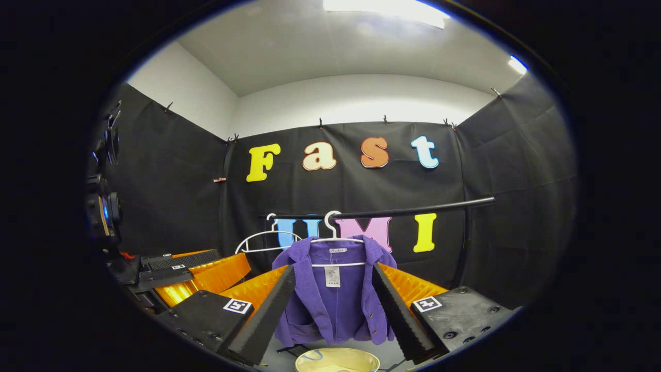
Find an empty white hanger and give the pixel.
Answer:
[261,242]

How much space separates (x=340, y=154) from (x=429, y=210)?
0.863 meters

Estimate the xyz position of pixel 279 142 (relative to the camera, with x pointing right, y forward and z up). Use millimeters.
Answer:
(-392, 1140, 410)

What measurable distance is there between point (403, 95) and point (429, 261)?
2.006 meters

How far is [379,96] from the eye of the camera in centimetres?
159.6

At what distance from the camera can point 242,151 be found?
113.6 centimetres

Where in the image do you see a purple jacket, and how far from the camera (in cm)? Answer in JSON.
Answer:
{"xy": [335, 297], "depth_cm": 42.2}

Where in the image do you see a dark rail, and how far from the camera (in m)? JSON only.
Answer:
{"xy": [413, 211], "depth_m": 0.318}

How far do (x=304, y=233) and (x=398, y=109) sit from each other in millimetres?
1700

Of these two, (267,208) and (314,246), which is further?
(267,208)

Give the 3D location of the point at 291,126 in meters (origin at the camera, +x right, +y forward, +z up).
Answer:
(-0.425, 1.595, 0.777)

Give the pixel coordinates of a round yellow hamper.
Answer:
[338, 360]

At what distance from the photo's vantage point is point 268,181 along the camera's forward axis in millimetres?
1066

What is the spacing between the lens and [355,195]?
100.2cm

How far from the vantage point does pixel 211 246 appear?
2.804 feet

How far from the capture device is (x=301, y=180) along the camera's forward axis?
1.056 metres

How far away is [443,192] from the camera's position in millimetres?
935

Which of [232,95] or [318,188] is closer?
[318,188]

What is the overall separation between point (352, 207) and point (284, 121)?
4.406 feet

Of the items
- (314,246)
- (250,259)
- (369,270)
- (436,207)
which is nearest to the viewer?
(436,207)

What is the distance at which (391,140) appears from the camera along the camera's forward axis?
1.080m
